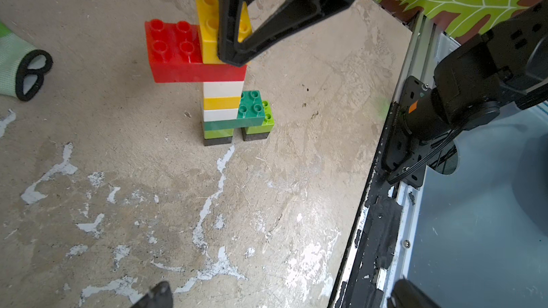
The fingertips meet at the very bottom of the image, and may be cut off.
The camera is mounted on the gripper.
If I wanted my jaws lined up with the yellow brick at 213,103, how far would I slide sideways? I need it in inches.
left 2.4
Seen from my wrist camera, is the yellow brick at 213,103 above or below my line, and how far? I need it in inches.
up 1.8
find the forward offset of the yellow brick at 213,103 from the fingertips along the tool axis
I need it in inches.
5.2
